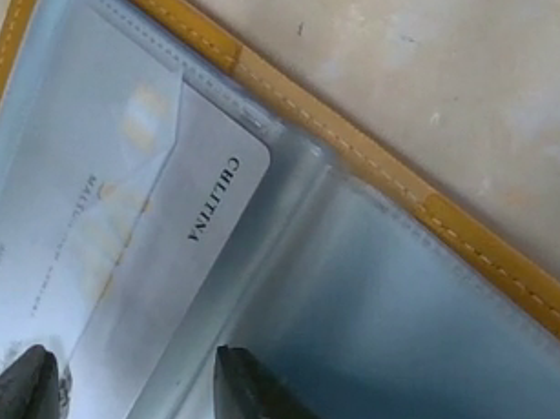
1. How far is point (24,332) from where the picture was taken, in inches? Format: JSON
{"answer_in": 6.7}
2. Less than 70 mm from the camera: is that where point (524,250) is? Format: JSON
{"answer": false}
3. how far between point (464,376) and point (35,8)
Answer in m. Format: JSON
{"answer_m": 0.115}
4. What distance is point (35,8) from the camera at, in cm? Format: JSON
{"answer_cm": 16.8}
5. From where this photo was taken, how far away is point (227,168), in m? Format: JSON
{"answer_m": 0.140}
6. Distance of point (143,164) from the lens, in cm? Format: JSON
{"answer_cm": 14.9}
